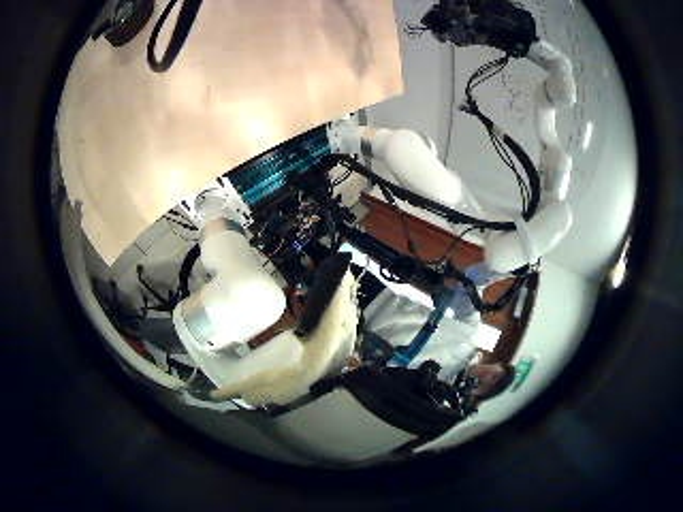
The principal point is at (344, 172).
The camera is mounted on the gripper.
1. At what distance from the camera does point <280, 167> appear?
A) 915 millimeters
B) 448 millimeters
B
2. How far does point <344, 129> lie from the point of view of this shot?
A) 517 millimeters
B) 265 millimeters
A
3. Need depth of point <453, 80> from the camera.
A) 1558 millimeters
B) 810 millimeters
B
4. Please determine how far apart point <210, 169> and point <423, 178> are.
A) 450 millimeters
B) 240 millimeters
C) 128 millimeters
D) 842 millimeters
A
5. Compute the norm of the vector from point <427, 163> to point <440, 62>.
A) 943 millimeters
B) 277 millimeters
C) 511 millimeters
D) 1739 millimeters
A
